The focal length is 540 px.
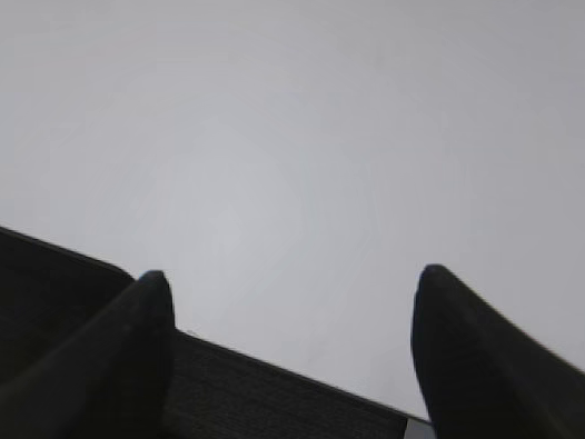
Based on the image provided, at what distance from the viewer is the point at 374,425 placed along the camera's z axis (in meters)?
0.953

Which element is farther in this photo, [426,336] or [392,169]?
[392,169]

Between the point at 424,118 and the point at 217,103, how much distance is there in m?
0.145

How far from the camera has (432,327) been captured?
10.8cm

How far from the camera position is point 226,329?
1.053 ft

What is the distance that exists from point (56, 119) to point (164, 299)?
0.316 m

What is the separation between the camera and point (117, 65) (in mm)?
399

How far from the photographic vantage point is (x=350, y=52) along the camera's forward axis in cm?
39.9

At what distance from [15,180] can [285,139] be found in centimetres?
18.0

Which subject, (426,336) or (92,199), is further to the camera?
(92,199)

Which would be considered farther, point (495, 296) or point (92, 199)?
point (92, 199)

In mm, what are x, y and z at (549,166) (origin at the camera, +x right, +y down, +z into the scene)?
(169, -35, 357)

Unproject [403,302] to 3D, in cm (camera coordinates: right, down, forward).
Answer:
(6.5, 4.9, 32.4)

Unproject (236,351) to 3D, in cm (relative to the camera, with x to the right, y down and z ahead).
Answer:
(-3.2, 7.6, 31.7)

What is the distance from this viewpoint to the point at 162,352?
0.112 meters

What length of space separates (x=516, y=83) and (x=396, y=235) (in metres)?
0.149

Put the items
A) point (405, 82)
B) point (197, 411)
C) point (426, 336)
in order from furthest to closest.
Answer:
point (197, 411)
point (405, 82)
point (426, 336)

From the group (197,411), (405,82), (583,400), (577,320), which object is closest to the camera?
(583,400)

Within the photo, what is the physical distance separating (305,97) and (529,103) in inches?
6.17

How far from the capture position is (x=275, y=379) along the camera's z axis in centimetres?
98.7

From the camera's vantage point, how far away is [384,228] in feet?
1.125

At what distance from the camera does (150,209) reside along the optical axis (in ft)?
1.158

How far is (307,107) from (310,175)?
0.178ft
